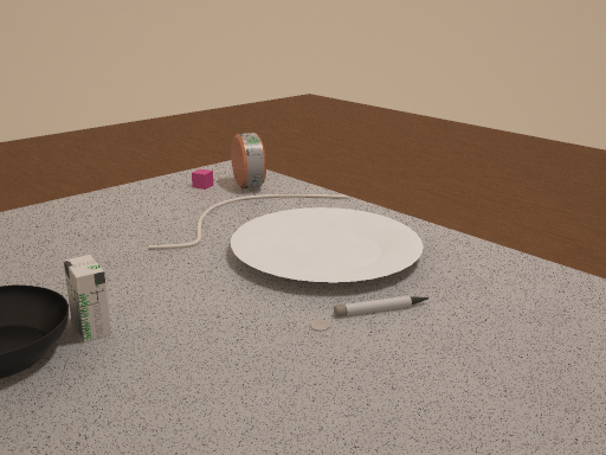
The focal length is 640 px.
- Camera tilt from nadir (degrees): 68°
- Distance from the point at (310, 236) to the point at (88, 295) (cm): 32.3 centimeters
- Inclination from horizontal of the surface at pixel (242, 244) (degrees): 12°
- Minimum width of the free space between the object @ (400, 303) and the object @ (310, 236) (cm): 3.4 centimeters
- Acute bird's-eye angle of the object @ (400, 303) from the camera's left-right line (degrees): 17°
